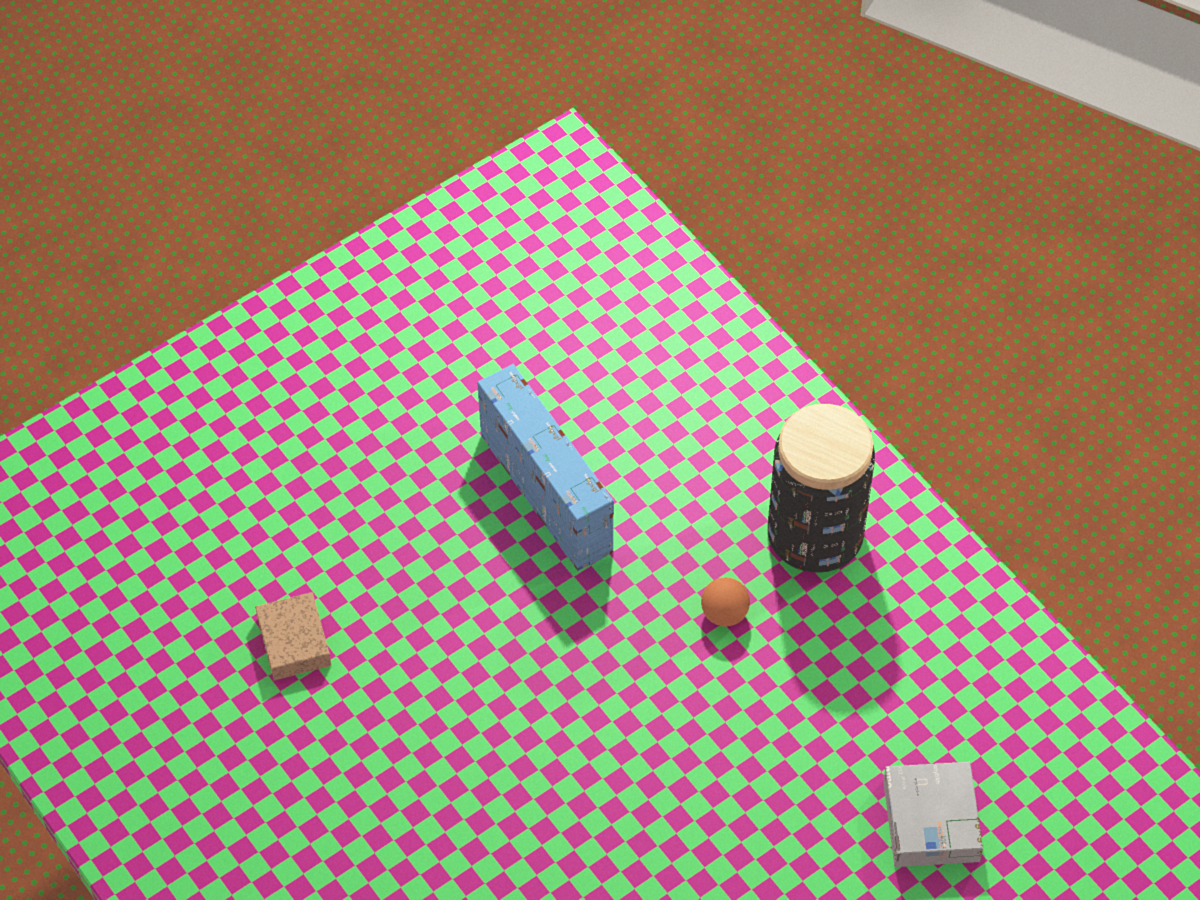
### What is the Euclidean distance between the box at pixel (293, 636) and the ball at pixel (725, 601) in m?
Approximately 0.37 m

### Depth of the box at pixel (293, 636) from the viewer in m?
Approximately 2.47 m

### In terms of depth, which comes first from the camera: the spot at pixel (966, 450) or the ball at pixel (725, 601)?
The ball at pixel (725, 601)

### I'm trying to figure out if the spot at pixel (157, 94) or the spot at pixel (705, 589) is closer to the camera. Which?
The spot at pixel (705, 589)

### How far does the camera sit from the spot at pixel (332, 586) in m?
Approximately 2.52 m

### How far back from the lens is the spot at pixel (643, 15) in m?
Approximately 3.80 m

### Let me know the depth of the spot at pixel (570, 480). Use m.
Approximately 2.48 m

